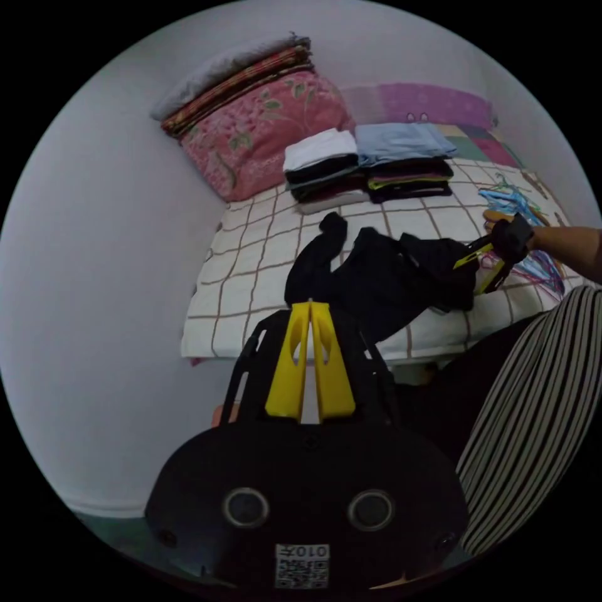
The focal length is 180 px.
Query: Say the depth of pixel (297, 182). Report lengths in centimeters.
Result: 77.4 cm.
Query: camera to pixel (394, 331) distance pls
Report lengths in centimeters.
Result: 54.6 cm.
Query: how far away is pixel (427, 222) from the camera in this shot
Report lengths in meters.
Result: 0.649 m.
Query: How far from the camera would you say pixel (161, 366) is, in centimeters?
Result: 76.4 cm.
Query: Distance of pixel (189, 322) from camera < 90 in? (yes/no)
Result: Yes.
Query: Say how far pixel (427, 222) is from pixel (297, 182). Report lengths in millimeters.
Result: 670 mm.
